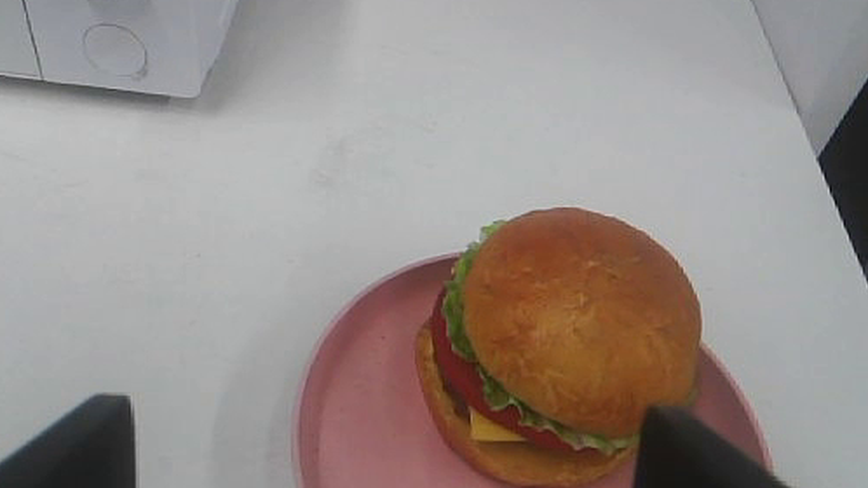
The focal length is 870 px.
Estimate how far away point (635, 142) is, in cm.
52.6
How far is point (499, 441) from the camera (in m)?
0.338
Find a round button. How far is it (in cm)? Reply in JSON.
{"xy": [114, 49], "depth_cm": 49.7}
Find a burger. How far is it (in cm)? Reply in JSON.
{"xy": [563, 326], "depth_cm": 31.4}
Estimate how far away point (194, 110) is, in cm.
52.6
